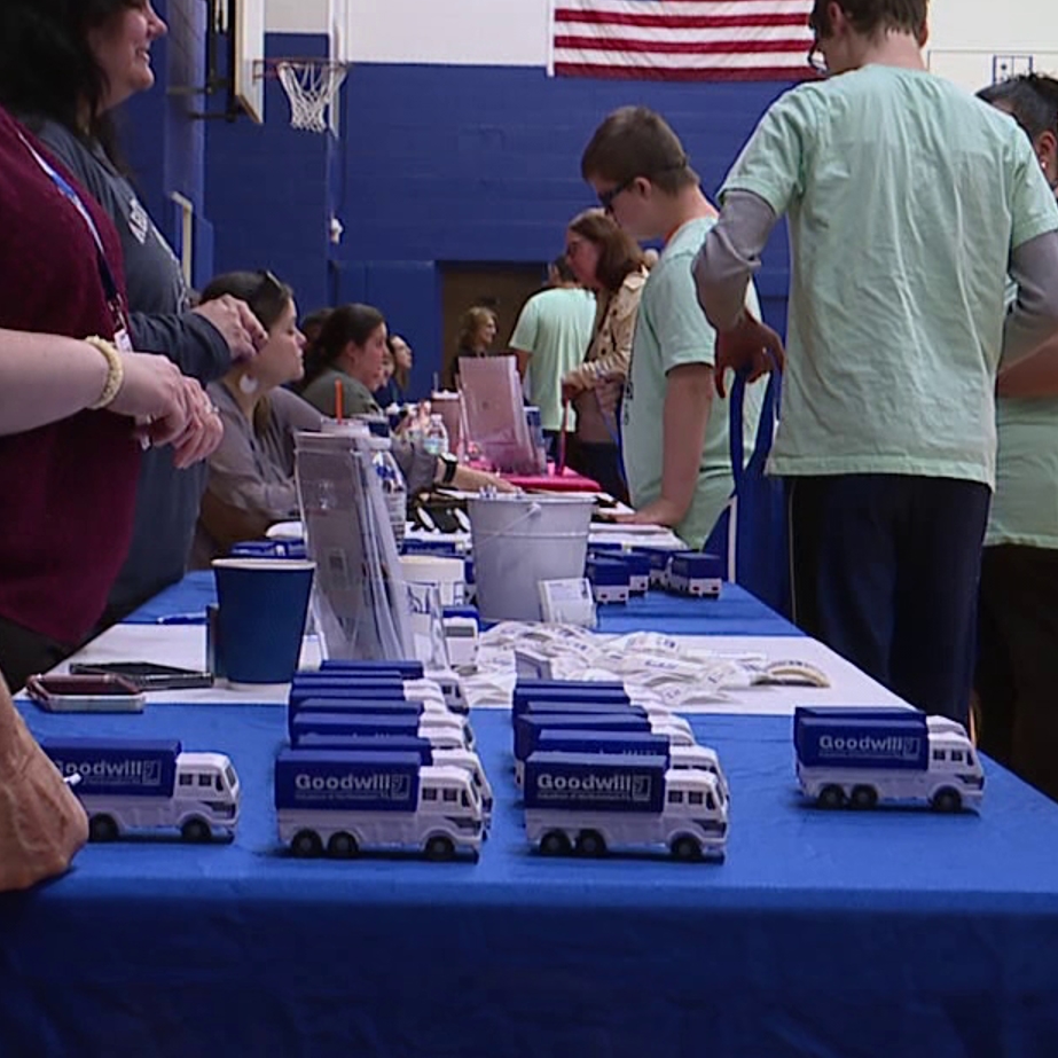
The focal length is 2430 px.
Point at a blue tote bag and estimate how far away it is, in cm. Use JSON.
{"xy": [760, 506], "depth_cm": 412.2}
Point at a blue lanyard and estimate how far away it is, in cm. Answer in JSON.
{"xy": [45, 164], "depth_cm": 206.4}
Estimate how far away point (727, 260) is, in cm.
304.3
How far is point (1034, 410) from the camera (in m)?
3.357
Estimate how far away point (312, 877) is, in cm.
146.6
